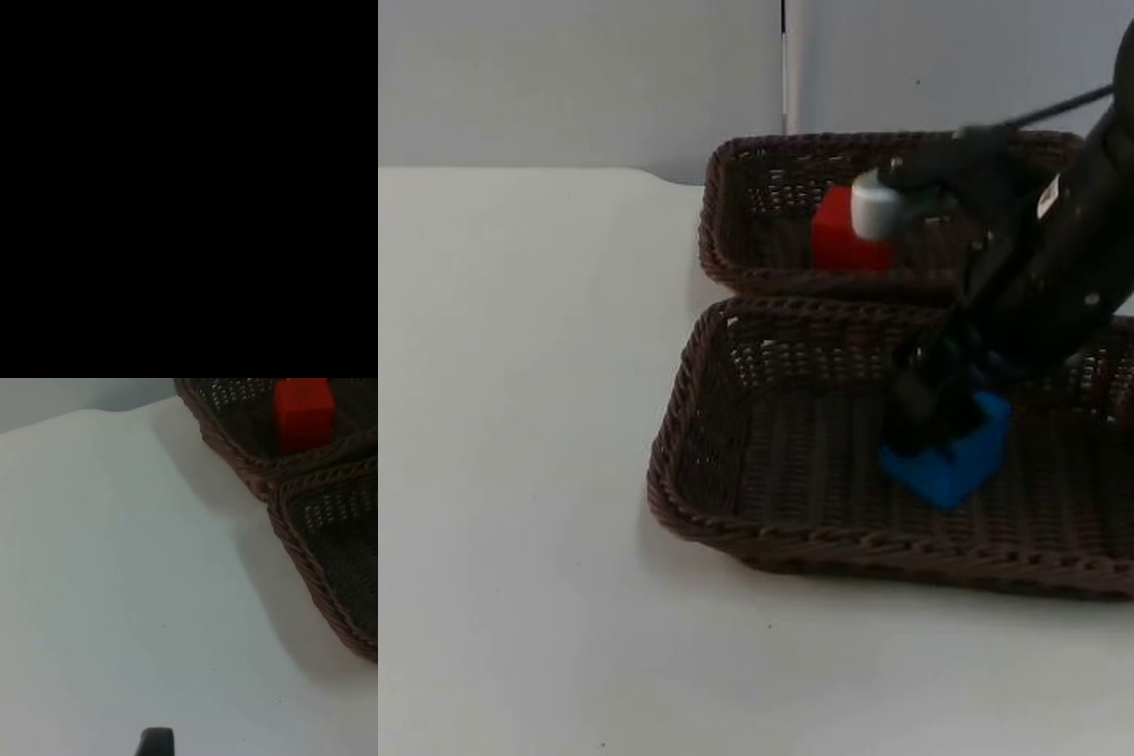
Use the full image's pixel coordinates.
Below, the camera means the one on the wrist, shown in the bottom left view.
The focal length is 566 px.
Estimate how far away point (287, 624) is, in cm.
48.7
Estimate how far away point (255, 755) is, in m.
0.423
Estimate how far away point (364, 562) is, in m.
0.498
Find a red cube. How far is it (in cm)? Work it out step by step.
Pixel: (303, 413)
Edge pixels: (275, 415), (333, 415)
Size in pixels = 333 − 275 = 58 px
Physical size ≈ 5.5 cm
Distance = focal length × physical size / size in pixels = 566 × 5.5 / 58 = 53.7 cm
